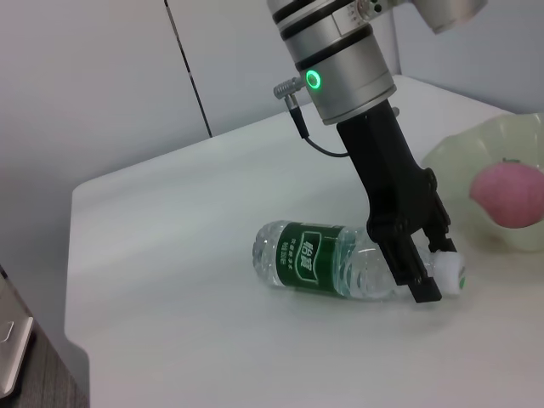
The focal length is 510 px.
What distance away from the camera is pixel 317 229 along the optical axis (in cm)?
43.9

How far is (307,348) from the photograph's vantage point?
409 mm

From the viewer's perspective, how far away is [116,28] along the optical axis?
77.5 cm

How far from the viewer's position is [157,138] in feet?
2.85

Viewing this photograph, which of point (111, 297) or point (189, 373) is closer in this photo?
point (189, 373)

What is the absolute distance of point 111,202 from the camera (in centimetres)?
74.6

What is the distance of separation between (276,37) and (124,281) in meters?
0.50

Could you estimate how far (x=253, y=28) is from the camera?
844mm

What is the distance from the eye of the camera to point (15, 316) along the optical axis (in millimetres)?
1765

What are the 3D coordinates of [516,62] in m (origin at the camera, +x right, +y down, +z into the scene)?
(0.303, -0.182, 0.661)

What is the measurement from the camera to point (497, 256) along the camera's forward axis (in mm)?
451

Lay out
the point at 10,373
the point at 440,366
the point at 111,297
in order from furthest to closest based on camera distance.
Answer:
the point at 10,373
the point at 111,297
the point at 440,366

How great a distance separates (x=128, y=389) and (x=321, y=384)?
0.16 m

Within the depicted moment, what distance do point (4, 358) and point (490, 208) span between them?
162.9cm

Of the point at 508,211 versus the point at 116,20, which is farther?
the point at 116,20

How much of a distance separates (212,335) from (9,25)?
558mm

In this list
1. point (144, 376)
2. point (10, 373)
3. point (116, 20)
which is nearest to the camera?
point (144, 376)

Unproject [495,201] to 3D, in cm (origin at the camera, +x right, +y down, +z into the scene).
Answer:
(18.9, -0.4, 45.1)

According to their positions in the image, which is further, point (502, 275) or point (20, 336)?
point (20, 336)

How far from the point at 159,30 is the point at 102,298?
1.470ft

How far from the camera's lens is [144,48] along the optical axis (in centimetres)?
80.0

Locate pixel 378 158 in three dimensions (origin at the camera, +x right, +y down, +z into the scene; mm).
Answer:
(68, -32, 349)

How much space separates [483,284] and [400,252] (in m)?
0.11
